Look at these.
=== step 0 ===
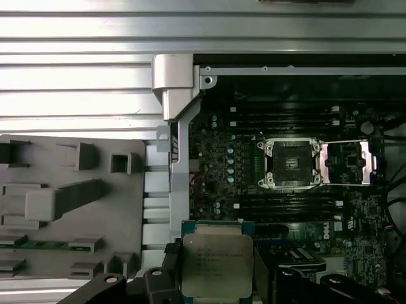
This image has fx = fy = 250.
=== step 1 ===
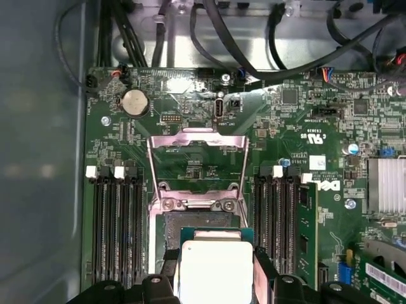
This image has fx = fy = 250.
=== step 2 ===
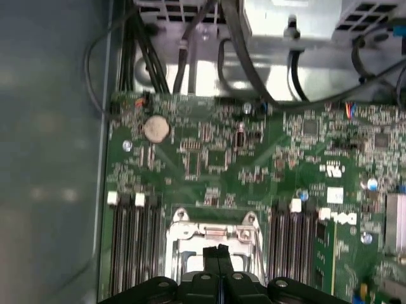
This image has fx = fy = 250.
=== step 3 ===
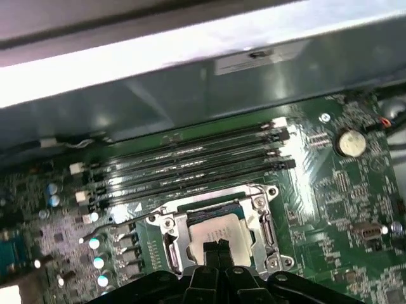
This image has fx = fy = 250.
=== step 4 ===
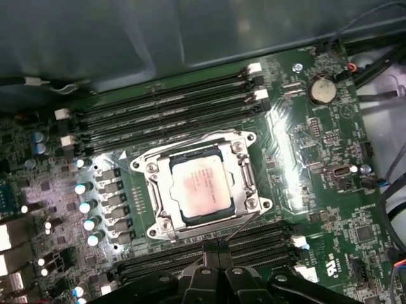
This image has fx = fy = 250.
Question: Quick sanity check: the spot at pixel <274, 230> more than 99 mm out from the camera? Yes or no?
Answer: yes

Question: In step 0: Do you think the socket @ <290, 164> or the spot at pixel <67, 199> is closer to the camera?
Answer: spot at pixel <67, 199>

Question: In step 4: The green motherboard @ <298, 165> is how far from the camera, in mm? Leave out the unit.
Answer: 205

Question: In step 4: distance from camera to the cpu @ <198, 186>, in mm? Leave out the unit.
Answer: 195

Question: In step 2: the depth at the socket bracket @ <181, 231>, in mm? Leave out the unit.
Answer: 195

